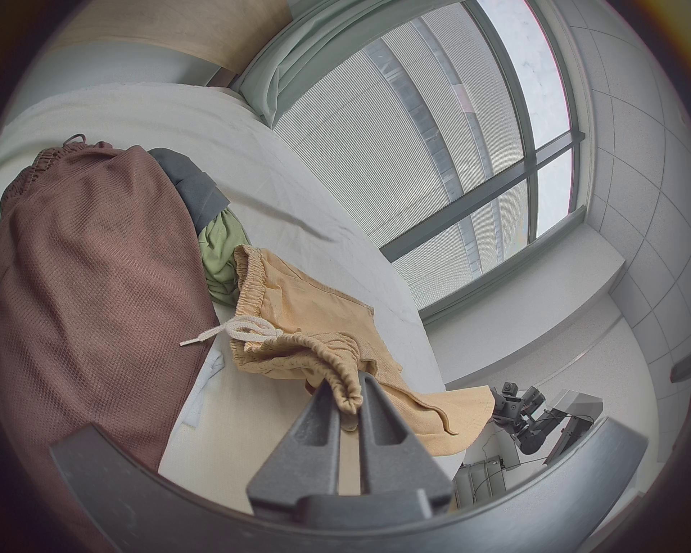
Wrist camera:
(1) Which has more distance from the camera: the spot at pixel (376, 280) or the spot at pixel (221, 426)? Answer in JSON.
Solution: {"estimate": "spot at pixel (376, 280)"}
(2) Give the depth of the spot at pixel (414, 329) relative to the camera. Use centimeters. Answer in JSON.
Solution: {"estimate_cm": 102.2}
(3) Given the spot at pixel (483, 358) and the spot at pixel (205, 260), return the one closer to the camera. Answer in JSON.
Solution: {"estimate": "spot at pixel (205, 260)"}
